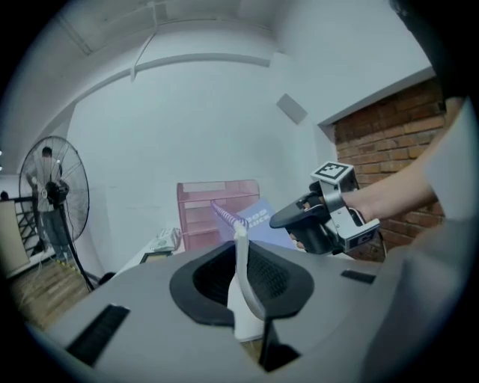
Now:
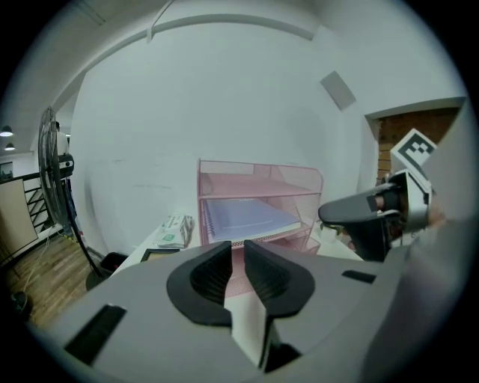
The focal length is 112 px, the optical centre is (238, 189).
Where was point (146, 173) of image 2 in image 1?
[139, 196]
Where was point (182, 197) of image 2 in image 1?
[170, 215]
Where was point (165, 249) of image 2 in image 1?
[160, 251]
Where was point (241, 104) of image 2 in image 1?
[211, 135]
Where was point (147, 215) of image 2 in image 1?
[141, 234]
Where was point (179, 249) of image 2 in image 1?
[170, 251]
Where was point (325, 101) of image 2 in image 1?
[281, 120]
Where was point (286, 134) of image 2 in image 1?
[249, 154]
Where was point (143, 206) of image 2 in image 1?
[137, 226]
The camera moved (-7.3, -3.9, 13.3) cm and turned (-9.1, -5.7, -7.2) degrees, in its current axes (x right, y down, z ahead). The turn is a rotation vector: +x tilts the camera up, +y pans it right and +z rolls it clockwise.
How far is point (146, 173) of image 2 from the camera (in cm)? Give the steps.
In image 1: (139, 196)
Lens distortion: too large to triangulate
Depth ≈ 51.5 cm
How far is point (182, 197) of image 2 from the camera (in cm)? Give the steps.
In image 1: (170, 215)
Lens distortion: too large to triangulate
Depth ≈ 55.5 cm
